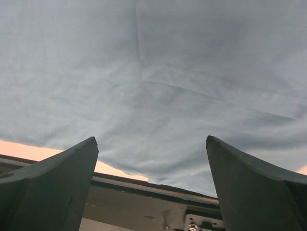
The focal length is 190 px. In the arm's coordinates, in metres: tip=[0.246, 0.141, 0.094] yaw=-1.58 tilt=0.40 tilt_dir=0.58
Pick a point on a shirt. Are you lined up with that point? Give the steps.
Shirt: at (143, 82)
Going straight down, the gripper lands at: (168, 97)
Error right in the image ~ -0.030 m
Error up in the image ~ 0.017 m
Image right, in the arm's axes = (cos(yaw), sin(yaw)) = (cos(-1.58), sin(-1.58)) = (-0.009, -1.000)
Image up, in the arm's axes = (-sin(yaw), cos(yaw)) = (1.000, -0.009)
Move = error right * image right + error up * image up = -0.030 * (-0.009, -1.000) + 0.017 * (1.000, -0.009) = (0.017, 0.030) m
New position = tip + move = (0.246, 0.141) + (0.017, 0.030) = (0.263, 0.171) m
Distance to move = sqrt(0.017**2 + 0.030**2) = 0.034 m
Lined up (within 0.02 m)? 0.034 >= 0.02, so no
